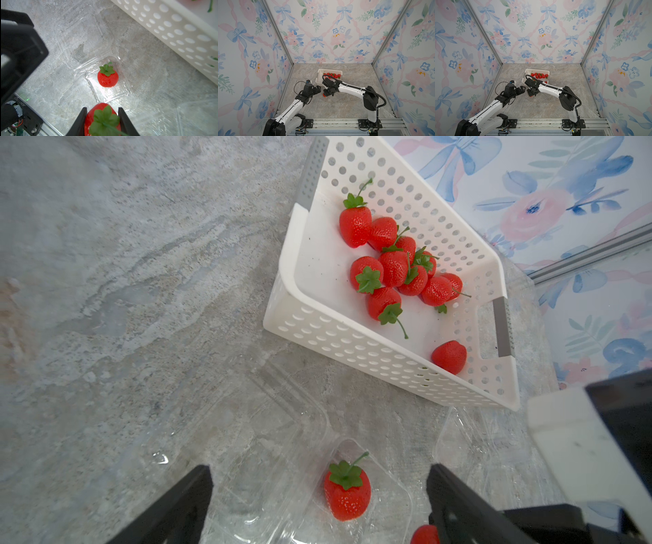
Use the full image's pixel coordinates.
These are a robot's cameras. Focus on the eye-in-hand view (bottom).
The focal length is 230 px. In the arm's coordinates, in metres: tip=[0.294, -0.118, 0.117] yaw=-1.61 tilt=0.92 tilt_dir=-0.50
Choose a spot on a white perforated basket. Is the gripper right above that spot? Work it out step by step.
White perforated basket: at (352, 347)
Where the gripper would land: (254, 450)
Gap right in the picture ≈ 0.062 m
Gap up in the picture ≈ 0.075 m
Picture right, in the arm's axes = (cos(yaw), sin(yaw)) = (cos(-1.61), sin(-1.61)) = (-0.039, -0.999)
Picture up, in the arm's axes = (-sin(yaw), cos(yaw)) = (0.999, -0.039)
Move = gap right · picture right + gap up · picture up = 0.062 · (-0.039, -0.999) + 0.075 · (0.999, -0.039) = (0.073, -0.065) m
Goal = tip + move = (0.294, -0.118) + (0.073, -0.065) = (0.367, -0.183) m
Length of the move = √(0.073² + (-0.065)²) = 0.098 m
Lined up (within 0.02 m)? 0.098 ≥ 0.02, so no
